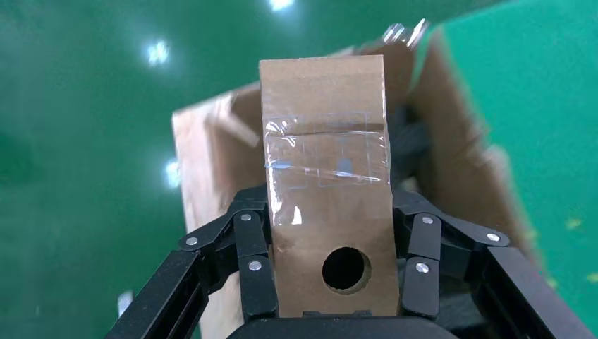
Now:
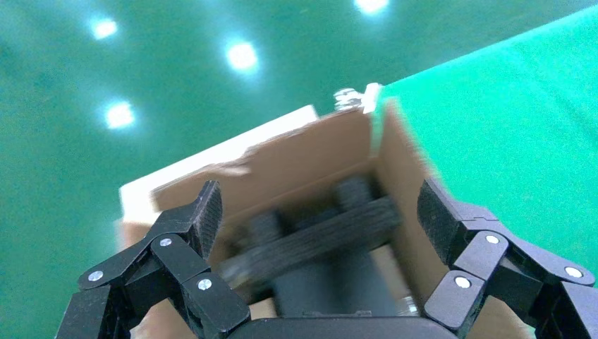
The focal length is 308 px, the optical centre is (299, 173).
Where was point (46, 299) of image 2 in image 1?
[125, 206]
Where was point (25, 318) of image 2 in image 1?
[110, 219]
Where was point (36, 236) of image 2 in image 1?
[113, 157]
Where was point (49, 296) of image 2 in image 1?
[126, 204]
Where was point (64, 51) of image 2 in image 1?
out of view
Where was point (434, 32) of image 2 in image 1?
out of view
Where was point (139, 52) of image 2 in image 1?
out of view
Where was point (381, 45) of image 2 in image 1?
out of view
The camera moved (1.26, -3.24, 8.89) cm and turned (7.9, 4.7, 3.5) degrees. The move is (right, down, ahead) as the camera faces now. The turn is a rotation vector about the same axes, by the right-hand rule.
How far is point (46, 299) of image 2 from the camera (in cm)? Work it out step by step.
Same point in image 1: (125, 206)
Lens distortion: small
Without the rotation = (125, 206) rotated by (-7.9, -4.7, -3.5) degrees = (88, 265)
Disparity in x = 88 − 46 = 42 px
Pixels from centre = 88 − 299 = -211 px
Depth = (focal length × move right − pixels from centre × move ahead) / disparity = (308 × 1.26 − (-211) × 8.89) / 42 = (388.08 − (-1875.79)) / 42 = 2263.87 / 42 = 53.9 cm
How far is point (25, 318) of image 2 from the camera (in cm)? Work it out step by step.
Same point in image 1: (110, 219)
Lens distortion: small
Without the rotation = (110, 219) rotated by (-7.9, -4.7, -3.5) degrees = (71, 281)
Disparity in x = 71 − 25 = 46 px
Pixels from centre = 71 − 299 = -228 px
Depth = (focal length × move right − pixels from centre × move ahead) / disparity = (308 × 1.26 − (-228) × 8.89) / 46 = (388.08 − (-2026.92)) / 46 = 2415 / 46 = 52.5 cm
